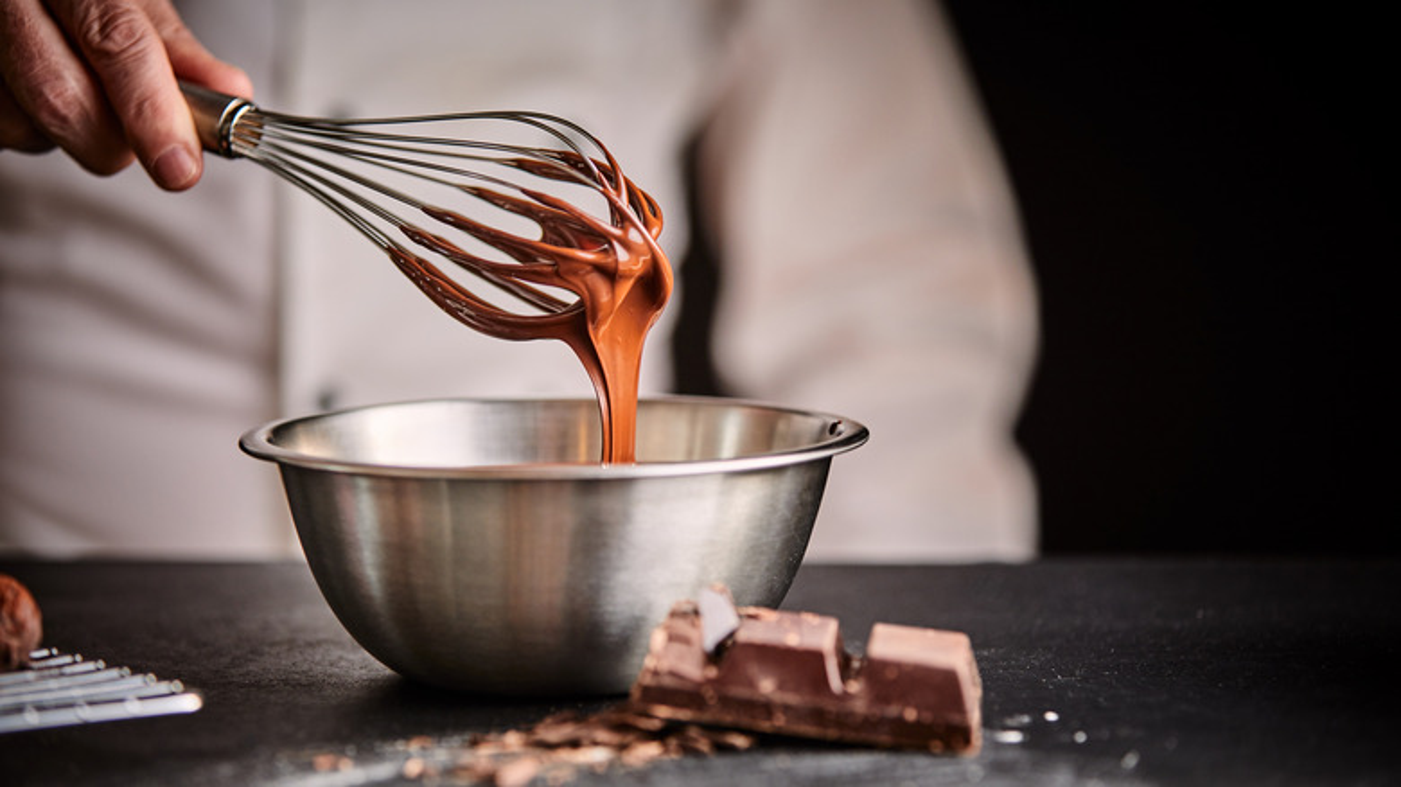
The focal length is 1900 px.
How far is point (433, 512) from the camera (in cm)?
55.1
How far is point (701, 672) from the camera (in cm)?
53.7
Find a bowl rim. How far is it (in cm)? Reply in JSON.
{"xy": [557, 471], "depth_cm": 53.9}
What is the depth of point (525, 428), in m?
0.693
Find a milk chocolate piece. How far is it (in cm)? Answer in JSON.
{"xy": [816, 681], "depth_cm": 53.4}
